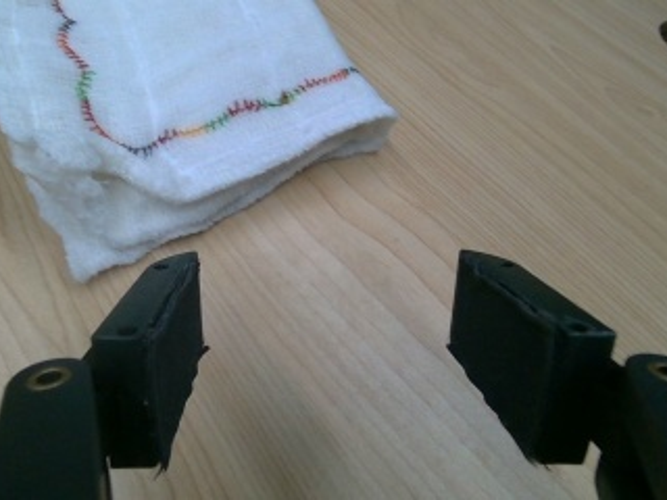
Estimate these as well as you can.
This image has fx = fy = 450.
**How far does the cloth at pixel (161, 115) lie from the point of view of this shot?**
Approx. 159 mm.

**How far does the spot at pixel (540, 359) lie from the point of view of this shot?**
Approx. 75 mm.

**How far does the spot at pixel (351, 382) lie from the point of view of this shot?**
Approx. 149 mm.

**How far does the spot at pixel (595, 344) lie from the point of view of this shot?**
Approx. 71 mm.

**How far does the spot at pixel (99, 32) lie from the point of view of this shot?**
Approx. 167 mm.

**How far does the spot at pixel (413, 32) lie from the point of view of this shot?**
Approx. 255 mm.

